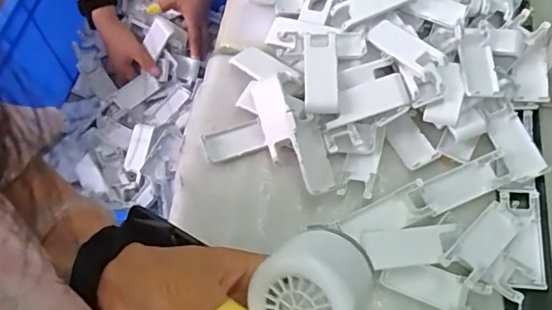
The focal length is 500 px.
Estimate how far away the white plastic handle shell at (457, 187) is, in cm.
55.0
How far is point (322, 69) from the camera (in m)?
0.570
